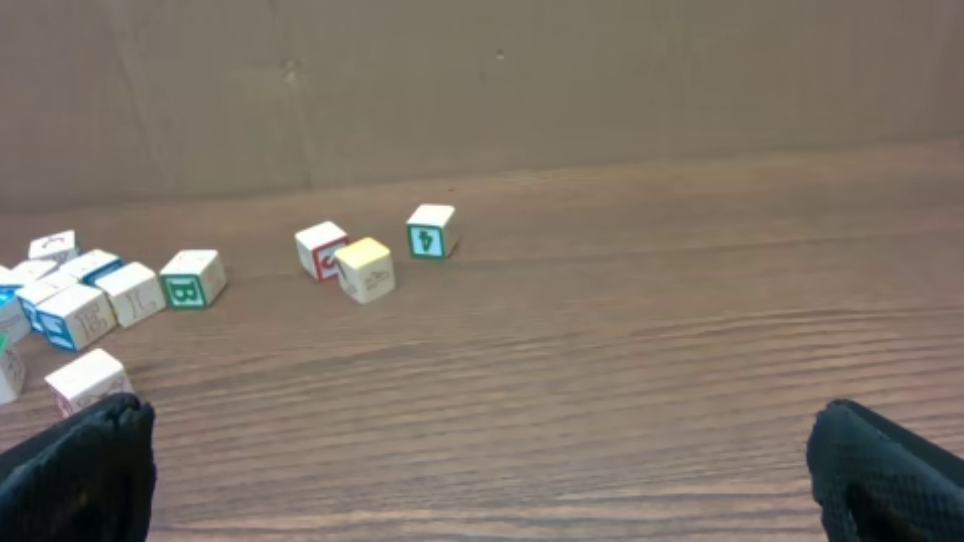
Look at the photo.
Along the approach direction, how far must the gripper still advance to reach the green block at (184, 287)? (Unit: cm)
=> 31.6
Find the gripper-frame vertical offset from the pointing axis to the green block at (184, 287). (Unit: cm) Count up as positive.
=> -18.1
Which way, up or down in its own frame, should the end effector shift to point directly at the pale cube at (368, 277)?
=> down
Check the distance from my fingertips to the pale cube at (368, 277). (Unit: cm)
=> 36.7
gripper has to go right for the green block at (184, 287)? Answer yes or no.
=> no
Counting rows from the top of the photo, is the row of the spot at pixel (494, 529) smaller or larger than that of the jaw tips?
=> larger
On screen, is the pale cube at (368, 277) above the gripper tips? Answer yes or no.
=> yes
